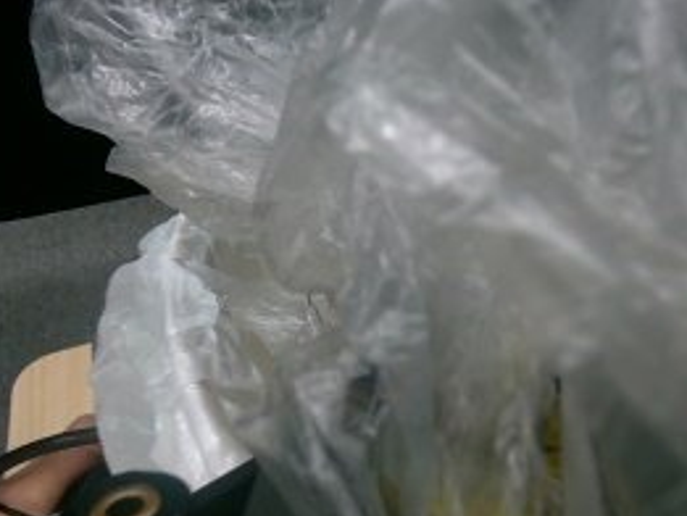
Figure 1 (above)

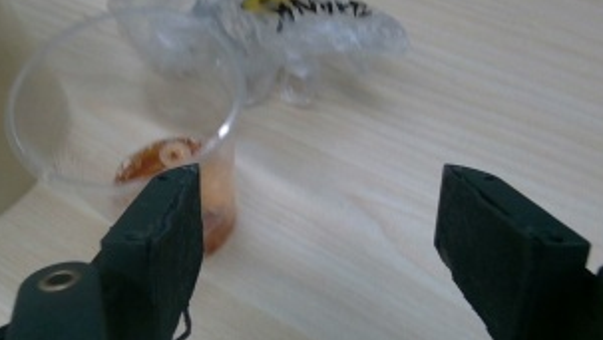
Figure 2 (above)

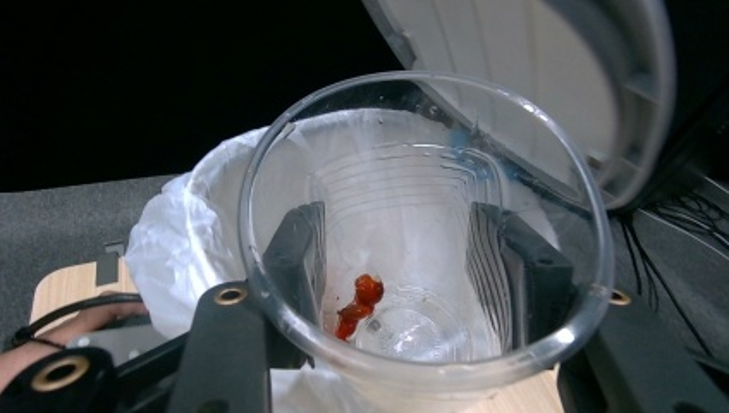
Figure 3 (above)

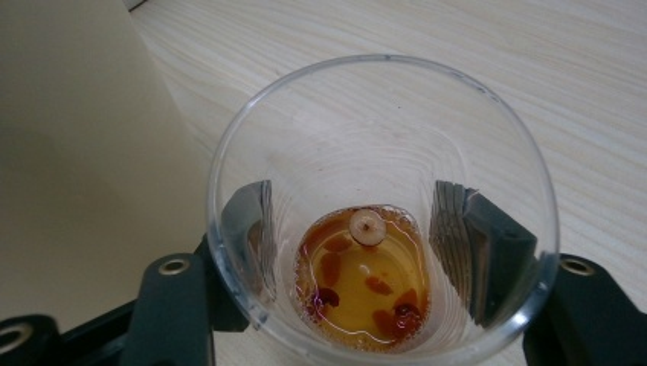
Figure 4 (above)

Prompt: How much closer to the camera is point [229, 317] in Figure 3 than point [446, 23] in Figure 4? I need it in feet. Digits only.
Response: 0.6

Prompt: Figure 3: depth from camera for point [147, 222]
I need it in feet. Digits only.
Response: 0.7

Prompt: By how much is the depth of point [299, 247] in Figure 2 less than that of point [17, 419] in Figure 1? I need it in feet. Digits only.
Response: 0.7

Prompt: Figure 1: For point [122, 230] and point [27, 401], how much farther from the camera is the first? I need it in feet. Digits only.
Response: 3.2

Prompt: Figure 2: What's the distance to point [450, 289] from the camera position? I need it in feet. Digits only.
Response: 0.6

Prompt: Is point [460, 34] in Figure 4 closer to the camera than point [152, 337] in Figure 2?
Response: No

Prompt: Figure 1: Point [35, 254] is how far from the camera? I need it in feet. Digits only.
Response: 4.5

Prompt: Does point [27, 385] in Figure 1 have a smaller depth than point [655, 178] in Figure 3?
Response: Yes

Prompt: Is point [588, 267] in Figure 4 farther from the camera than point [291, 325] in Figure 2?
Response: No

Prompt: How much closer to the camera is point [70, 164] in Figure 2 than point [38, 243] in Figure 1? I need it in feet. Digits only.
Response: 3.9

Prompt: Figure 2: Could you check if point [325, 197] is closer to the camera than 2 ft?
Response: Yes

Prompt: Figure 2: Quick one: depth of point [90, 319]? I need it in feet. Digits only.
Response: 0.2

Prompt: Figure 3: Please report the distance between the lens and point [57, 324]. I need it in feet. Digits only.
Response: 0.9

